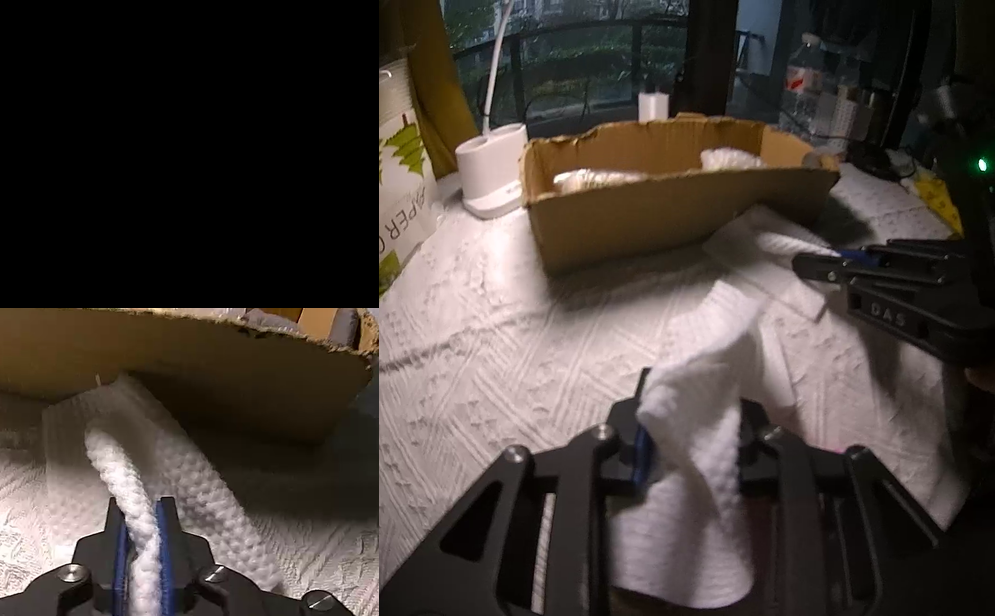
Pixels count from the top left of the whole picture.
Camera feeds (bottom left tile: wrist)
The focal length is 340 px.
the white waffle-textured towel at pixel 112,464 camera distance: 125 mm
distance from camera to the torn cardboard box at pixel 123,353: 128 mm
farther object (point 370,539 | point 196,319): Point 370,539
point 378,515 camera range: 149 mm
